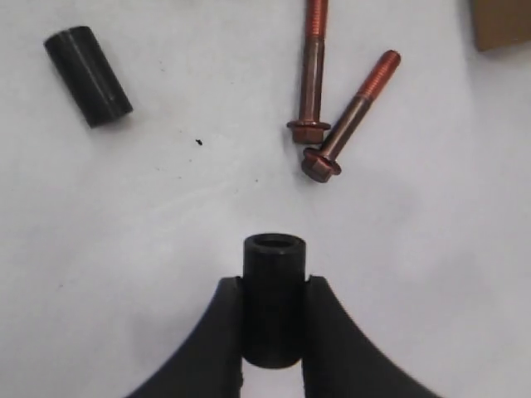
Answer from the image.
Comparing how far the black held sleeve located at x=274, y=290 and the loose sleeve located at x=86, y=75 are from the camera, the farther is the loose sleeve.
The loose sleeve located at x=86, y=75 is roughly 18 mm across.
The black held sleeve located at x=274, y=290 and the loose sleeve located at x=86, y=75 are 101 mm apart.
